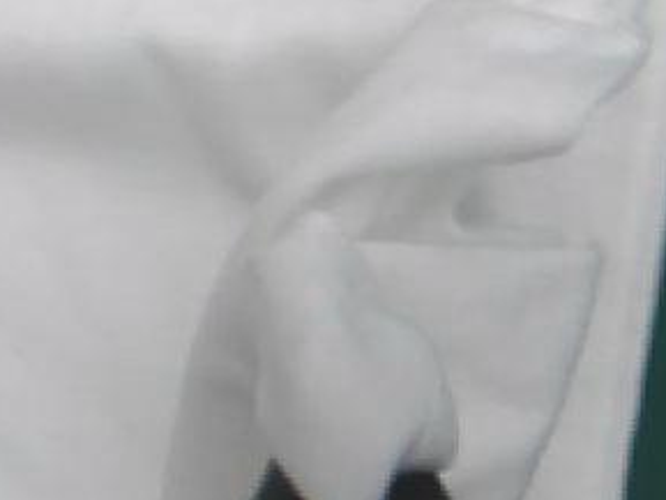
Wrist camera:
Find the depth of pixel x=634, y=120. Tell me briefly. Seen from the camera, pixel x=634, y=120 lies at a depth of 0.187 m.
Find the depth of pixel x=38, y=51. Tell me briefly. Seen from the camera, pixel x=38, y=51 lies at a depth of 0.205 m.
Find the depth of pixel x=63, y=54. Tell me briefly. Seen from the camera, pixel x=63, y=54 lies at a depth of 0.204 m.
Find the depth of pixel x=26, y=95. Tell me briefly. Seen from the camera, pixel x=26, y=95 lies at a depth of 0.210 m.
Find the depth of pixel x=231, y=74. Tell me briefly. Seen from the camera, pixel x=231, y=74 lies at a depth of 0.196 m.
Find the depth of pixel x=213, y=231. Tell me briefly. Seen from the camera, pixel x=213, y=231 lies at a depth of 0.208 m.
